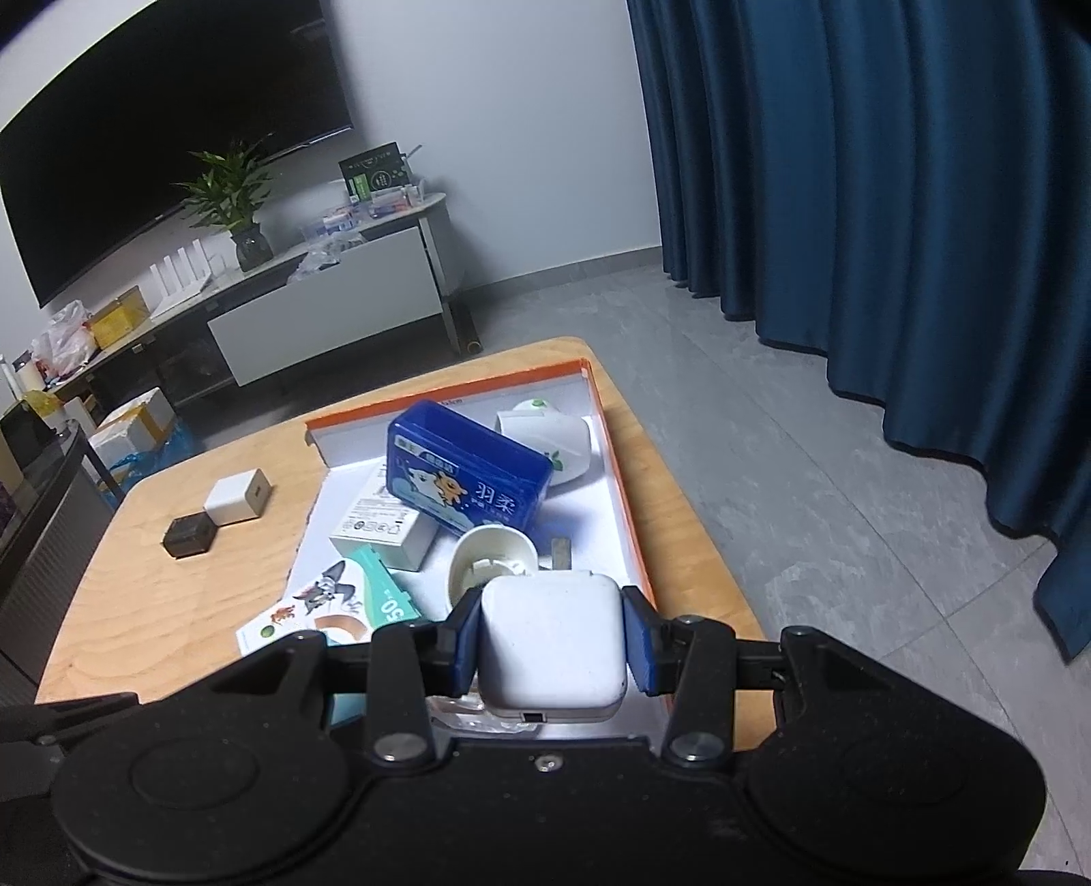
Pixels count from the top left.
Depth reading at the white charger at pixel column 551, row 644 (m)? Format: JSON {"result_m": 0.113}
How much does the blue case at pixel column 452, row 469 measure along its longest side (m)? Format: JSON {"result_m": 0.087}
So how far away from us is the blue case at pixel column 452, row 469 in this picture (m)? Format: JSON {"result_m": 0.253}
